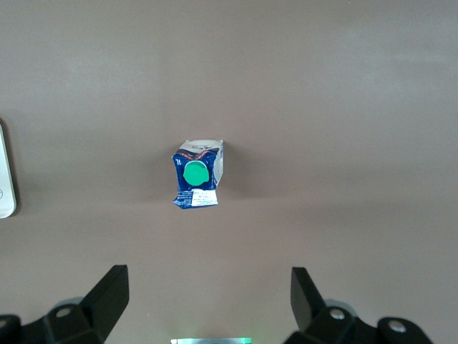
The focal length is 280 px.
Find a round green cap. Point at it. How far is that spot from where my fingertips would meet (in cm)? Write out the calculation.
Where the fingertips would meet: at (212, 274), depth ≈ 16.4 cm
Round green cap: at (196, 175), depth ≈ 37.2 cm
Forward = object depth - fingertip depth = 37.2 - 16.4 = 20.8 cm
Right of the fingertips ≈ -3.5 cm
Down from the fingertips ≈ -5.7 cm
Distance = √(forward² + right² + down²) = √(20.8² + (-3.5)² + (-5.7)²) = 21.8 cm
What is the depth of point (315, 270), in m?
0.623
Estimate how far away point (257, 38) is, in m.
0.515
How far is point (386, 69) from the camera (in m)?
0.528
